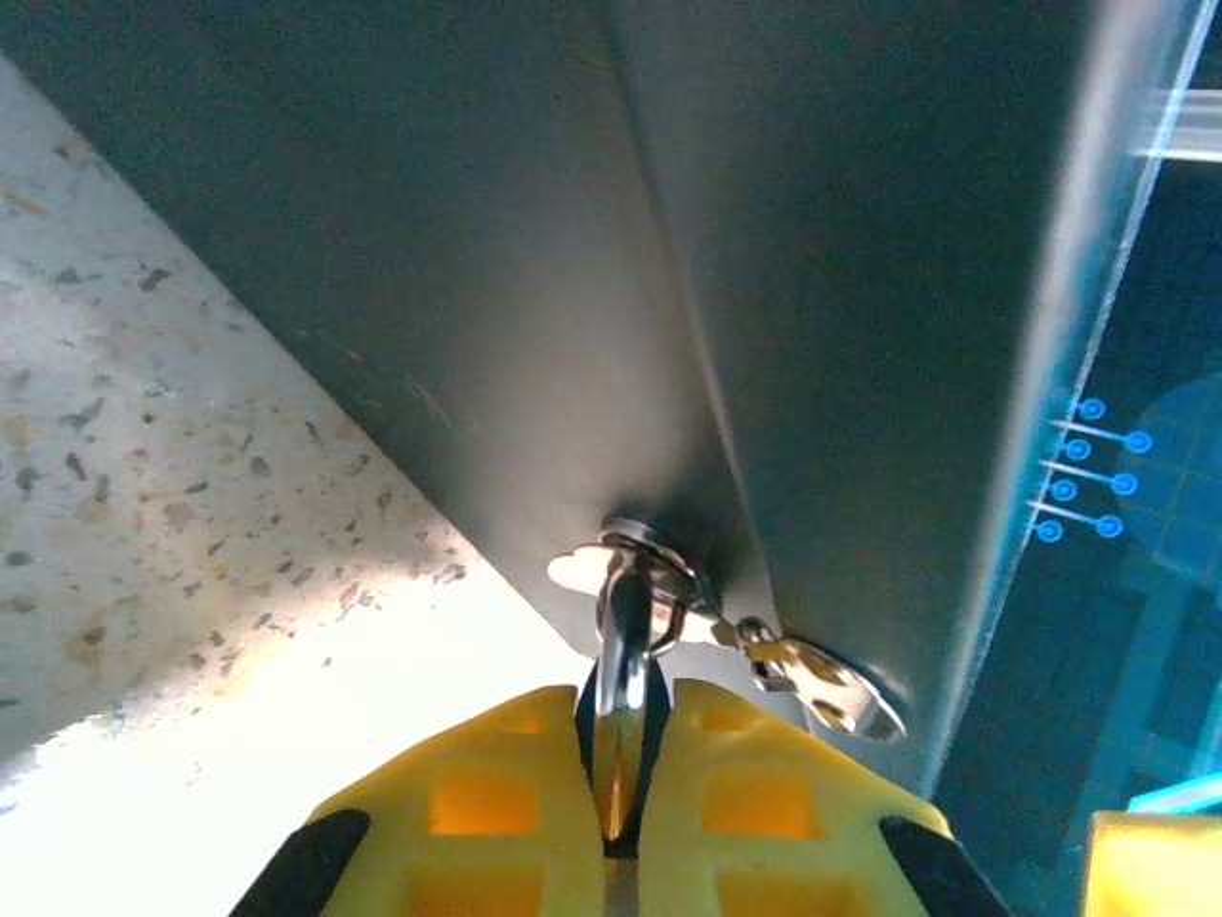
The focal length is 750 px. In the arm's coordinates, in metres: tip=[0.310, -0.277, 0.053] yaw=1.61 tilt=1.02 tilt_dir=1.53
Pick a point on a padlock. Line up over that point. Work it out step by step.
Padlock: at (621, 558)
Where the gripper would land: (395, 612)
Error right in the image ≈ 0.006 m
Error up in the image ≈ 0.023 m
Image right, in the arm's axes = (cos(yaw), sin(yaw)) = (cos(1.61), sin(1.61)) = (-0.039, 0.999)
Image up, in the arm's axes = (-sin(yaw), cos(yaw)) = (-0.999, -0.039)
Move = error right × image right + error up × image up = 0.006 × (-0.039, 0.999) + 0.023 × (-0.999, -0.039) = (-0.023, 0.005) m
New position = tip + move = (0.310, -0.277) + (-0.023, 0.005) = (0.287, -0.272) m
Length of the move = √((-0.023)² + 0.005²) = 0.024 m
Lined up before moving (within 0.02 m)? 0.024 ≥ 0.02, so no
